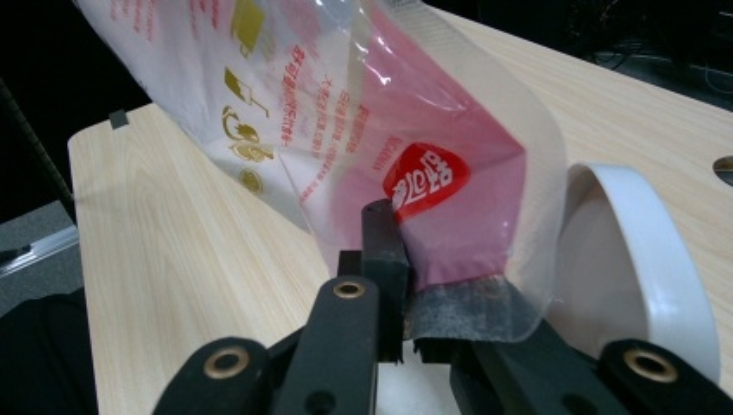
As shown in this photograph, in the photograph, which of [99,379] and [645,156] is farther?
[645,156]

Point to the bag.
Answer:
[363,130]

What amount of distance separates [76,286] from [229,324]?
1.076 meters

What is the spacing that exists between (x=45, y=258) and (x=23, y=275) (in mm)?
68

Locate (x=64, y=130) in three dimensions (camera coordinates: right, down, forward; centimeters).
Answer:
(-83.0, -21.0, 102.7)

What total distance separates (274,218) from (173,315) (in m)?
0.112

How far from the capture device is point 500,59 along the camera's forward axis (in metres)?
0.497

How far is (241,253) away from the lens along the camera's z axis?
32.3 centimetres

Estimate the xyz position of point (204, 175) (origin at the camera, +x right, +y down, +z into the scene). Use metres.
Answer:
(-0.172, -0.034, 0.401)

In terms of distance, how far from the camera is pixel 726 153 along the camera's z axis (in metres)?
0.340

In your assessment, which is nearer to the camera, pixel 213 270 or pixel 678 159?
pixel 213 270

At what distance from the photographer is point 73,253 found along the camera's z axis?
114.4cm

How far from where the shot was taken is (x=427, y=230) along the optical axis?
82 millimetres

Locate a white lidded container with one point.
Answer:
[631, 260]

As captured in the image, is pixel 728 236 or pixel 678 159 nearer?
pixel 728 236

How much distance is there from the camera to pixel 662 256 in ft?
0.258

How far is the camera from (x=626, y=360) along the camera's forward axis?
57mm

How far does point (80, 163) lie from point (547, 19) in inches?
60.39

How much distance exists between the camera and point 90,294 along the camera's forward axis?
31.1 cm
